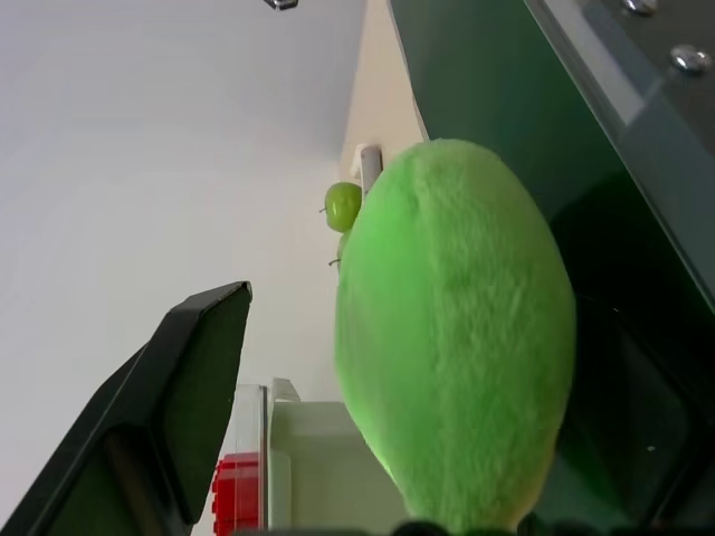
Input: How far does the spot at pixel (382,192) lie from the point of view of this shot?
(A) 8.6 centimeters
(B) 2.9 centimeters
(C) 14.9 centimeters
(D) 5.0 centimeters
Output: A
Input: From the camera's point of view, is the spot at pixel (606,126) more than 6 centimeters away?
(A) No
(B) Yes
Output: B
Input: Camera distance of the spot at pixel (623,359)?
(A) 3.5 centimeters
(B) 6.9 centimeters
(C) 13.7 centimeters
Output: B
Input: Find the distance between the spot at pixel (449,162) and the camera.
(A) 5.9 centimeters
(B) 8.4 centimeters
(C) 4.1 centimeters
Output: B
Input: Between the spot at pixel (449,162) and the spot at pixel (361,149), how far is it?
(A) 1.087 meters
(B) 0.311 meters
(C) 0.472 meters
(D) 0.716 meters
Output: C
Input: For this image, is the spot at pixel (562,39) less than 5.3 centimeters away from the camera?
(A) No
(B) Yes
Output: A
